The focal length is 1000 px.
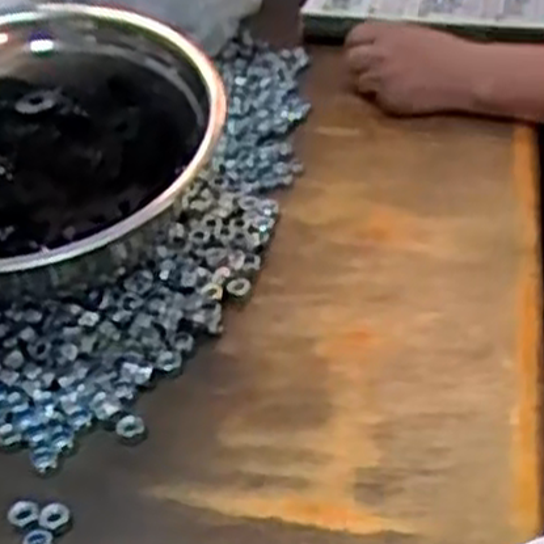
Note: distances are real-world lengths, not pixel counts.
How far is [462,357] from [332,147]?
278 millimetres

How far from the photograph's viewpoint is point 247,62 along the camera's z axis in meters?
0.959

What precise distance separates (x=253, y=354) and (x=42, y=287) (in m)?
0.140

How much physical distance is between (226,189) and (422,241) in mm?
158

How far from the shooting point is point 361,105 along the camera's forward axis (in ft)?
2.939

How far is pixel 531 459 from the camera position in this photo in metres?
0.564

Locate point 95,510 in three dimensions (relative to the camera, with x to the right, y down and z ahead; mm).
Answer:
(-100, 135, 564)

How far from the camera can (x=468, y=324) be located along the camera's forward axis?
0.662m

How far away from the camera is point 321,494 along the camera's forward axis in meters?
0.564

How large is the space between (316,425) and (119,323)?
14.9 centimetres

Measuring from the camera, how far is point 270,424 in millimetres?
616

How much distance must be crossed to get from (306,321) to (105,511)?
196 millimetres

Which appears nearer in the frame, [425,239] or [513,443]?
[513,443]

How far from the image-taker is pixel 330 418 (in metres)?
0.617

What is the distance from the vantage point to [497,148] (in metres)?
0.821

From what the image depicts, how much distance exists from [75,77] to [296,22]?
0.306 metres

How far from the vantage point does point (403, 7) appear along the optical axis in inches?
40.60

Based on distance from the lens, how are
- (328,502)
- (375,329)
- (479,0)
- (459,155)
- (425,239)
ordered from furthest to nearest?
(479,0) > (459,155) > (425,239) > (375,329) > (328,502)

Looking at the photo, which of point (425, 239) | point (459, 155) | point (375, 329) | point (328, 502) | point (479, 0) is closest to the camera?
point (328, 502)

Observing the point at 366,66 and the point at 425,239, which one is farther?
the point at 366,66

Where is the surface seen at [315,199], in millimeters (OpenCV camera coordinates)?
(34, -55, 794)

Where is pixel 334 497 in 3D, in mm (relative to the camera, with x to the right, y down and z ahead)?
(36, 129, 563)

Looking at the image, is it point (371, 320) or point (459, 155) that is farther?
point (459, 155)
